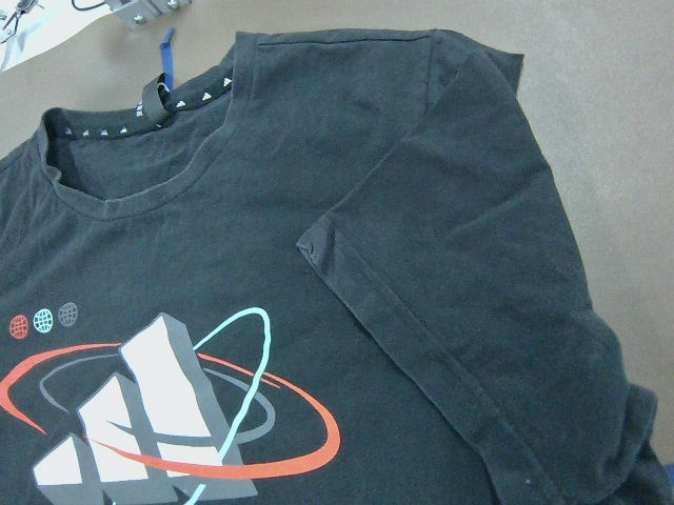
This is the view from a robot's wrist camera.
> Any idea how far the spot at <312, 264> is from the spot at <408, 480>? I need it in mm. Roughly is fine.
127 mm
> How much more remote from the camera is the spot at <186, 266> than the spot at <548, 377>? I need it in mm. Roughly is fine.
105 mm
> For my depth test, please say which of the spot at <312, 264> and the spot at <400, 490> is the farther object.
the spot at <312, 264>
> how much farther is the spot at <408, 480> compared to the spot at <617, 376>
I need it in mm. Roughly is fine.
35 mm
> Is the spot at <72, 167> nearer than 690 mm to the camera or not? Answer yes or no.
yes
